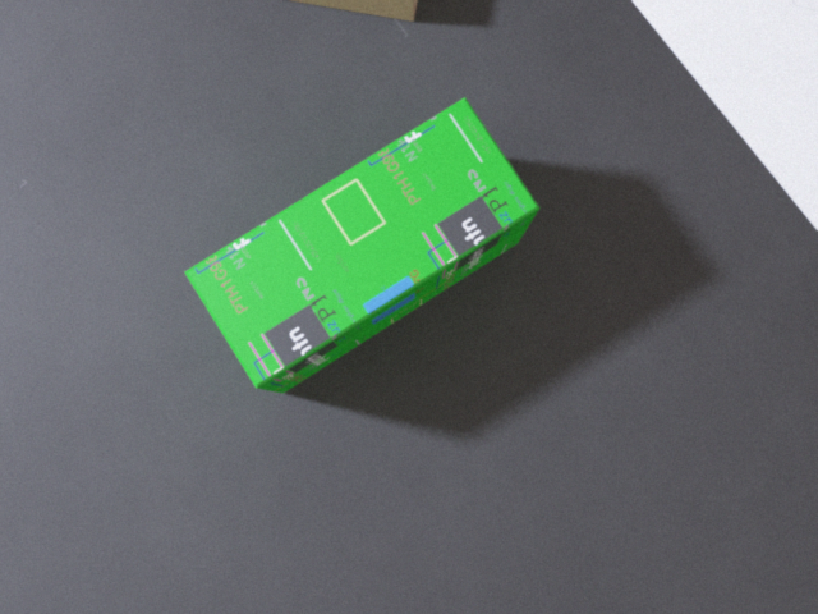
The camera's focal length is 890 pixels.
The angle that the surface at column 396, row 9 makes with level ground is 90 degrees.
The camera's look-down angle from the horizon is 83 degrees.
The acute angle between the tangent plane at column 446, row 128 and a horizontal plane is 0 degrees.
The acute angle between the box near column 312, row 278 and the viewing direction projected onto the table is 57 degrees.
